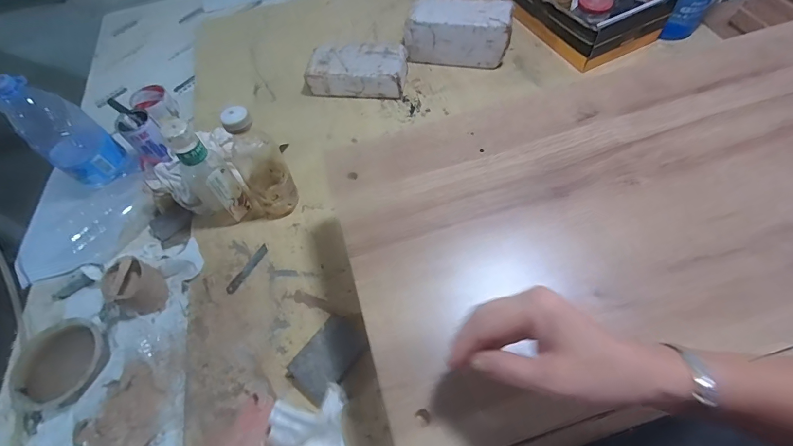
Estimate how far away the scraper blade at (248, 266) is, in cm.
62.0
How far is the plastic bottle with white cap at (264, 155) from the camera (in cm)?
59.3
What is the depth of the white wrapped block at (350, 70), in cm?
81.5
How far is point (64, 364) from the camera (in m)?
0.531
